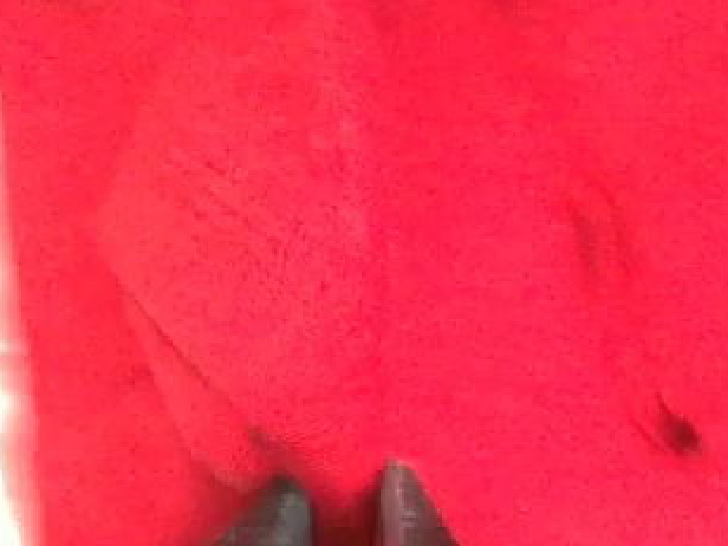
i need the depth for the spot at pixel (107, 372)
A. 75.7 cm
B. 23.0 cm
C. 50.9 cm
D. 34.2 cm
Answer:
B
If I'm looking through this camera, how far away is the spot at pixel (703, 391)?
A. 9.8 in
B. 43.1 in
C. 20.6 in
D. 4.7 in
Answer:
A
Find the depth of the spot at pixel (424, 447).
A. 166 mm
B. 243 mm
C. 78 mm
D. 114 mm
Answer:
B
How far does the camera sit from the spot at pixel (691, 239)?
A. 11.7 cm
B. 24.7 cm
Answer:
B
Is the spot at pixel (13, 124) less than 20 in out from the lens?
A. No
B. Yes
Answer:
B
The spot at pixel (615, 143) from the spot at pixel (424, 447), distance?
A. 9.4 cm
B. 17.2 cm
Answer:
A
